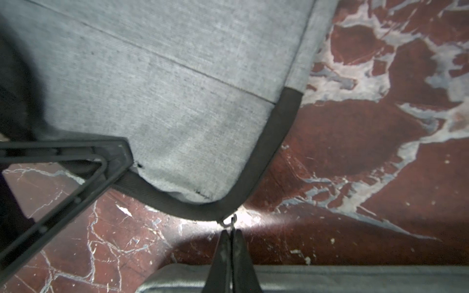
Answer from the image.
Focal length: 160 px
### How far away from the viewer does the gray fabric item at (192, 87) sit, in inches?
About 3.6 in

